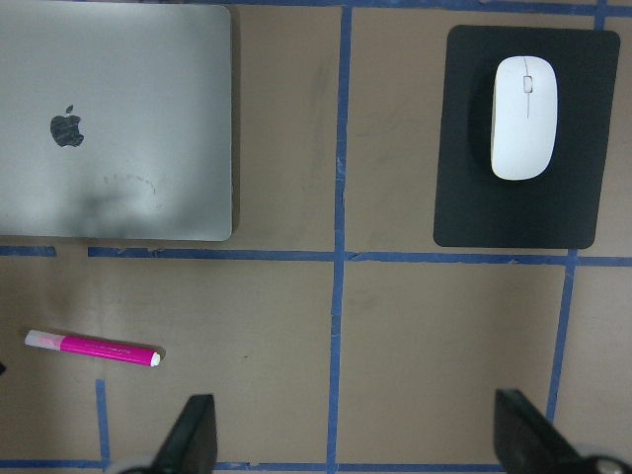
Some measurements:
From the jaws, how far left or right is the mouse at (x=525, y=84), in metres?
Right 0.171 metres.
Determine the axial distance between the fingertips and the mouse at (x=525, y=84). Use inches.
About 10.5 inches.
